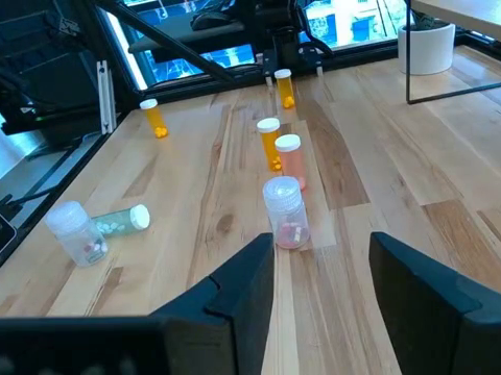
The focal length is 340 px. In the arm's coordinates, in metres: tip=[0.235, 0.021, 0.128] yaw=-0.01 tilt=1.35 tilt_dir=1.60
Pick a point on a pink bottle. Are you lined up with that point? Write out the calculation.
Pink bottle: pixel (287, 144)
Going straight down, the gripper lands: below the image
Error right in the image: about -0.033 m
Error up in the image: about 0.233 m
Image right, in the arm's axes = (cos(yaw), sin(yaw)) = (cos(-0.01), sin(-0.01)) = (1.000, -0.010)
Image up, in the arm's axes = (-sin(yaw), cos(yaw)) = (0.010, 1.000)
Move = error right * image right + error up * image up = -0.033 * (1.000, -0.010) + 0.233 * (0.010, 1.000) = (-0.031, 0.233) m
New position = tip + move = (0.235, 0.021) + (-0.031, 0.233) = (0.204, 0.254) m
Length of the move = sqrt((-0.031)^2 + 0.233^2) = 0.235 m
Lined up (within 0.02 m)? 0.235 >= 0.02, so no
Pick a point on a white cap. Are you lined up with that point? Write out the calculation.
White cap: pixel (67, 217)
Going straight down, the gripper lands: below the image
Error right in the image: about -0.240 m
Error up in the image: about 0.161 m
Image right, in the arm's axes = (cos(yaw), sin(yaw)) = (cos(-0.01), sin(-0.01)) = (1.000, -0.010)
Image up, in the arm's axes = (-sin(yaw), cos(yaw)) = (0.010, 1.000)
Move = error right * image right + error up * image up = -0.240 * (1.000, -0.010) + 0.161 * (0.010, 1.000) = (-0.238, 0.163) m
New position = tip + move = (0.235, 0.021) + (-0.238, 0.163) = (-0.003, 0.184) m
Length of the move = sqrt((-0.238)^2 + 0.163^2) = 0.288 m
Lined up (within 0.02 m)? 0.288 >= 0.02, so no
